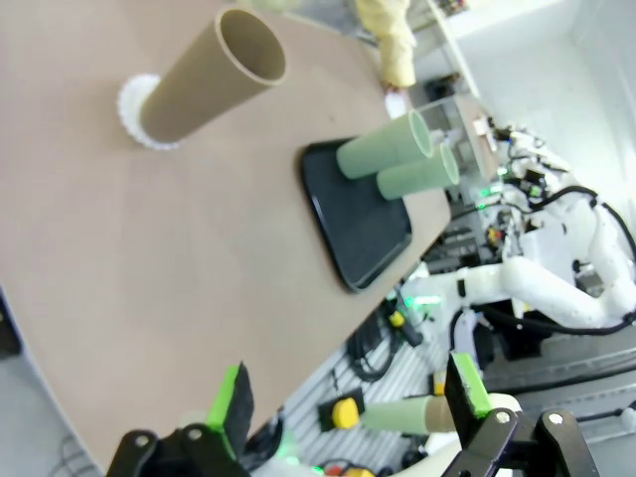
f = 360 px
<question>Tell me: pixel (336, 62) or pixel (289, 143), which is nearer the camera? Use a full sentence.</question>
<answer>In the comparison between pixel (336, 62) and pixel (289, 143), the closer to the camera is pixel (289, 143).</answer>
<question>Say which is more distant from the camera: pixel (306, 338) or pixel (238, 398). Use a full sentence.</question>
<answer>Depth comparison of pixel (306, 338) and pixel (238, 398): the farther is pixel (306, 338).</answer>
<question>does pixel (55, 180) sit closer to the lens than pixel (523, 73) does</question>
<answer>Yes.</answer>
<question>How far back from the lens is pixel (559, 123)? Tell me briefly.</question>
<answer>The camera depth at pixel (559, 123) is 3.199 metres.</answer>
